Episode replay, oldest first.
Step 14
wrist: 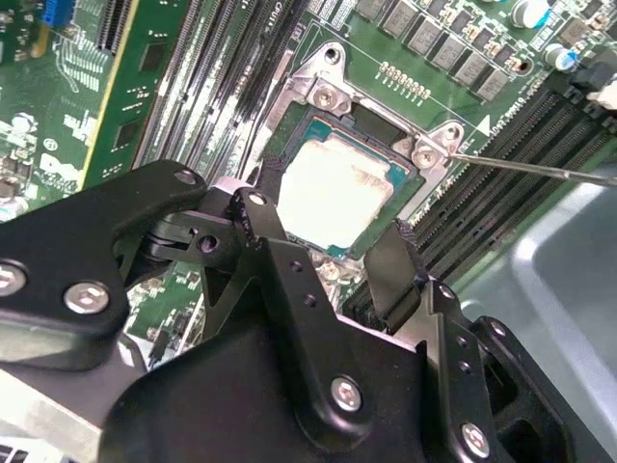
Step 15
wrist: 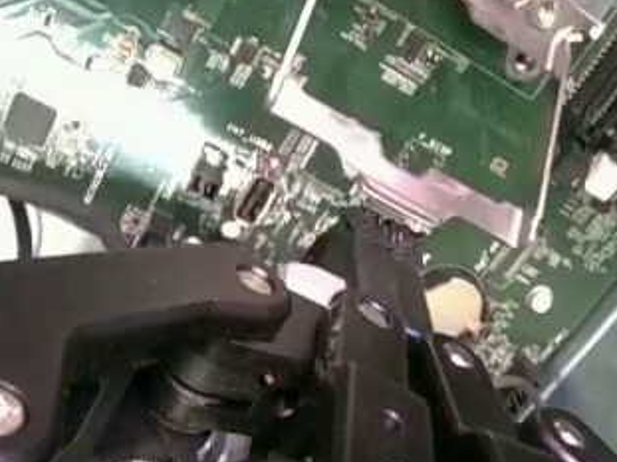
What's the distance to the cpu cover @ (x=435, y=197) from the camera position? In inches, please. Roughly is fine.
About 8in from the camera.
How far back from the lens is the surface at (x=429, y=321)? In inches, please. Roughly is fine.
5in, roughly.
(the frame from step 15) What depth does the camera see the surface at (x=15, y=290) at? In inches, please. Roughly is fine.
Approximately 3in.
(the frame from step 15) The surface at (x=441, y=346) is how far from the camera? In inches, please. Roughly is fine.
It's roughly 5in from the lens.
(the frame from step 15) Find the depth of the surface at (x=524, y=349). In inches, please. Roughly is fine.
It's roughly 9in from the lens.
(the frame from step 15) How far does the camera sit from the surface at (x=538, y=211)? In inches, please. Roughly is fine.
That's 9in.
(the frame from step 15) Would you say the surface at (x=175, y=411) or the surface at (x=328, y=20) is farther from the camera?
The surface at (x=328, y=20), I'd say.
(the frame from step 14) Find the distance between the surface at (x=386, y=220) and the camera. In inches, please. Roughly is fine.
It's 7in away.
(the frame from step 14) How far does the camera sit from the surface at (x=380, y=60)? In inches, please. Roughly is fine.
About 5in from the camera.
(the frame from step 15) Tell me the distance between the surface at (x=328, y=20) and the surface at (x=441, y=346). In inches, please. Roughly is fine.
roughly 4in
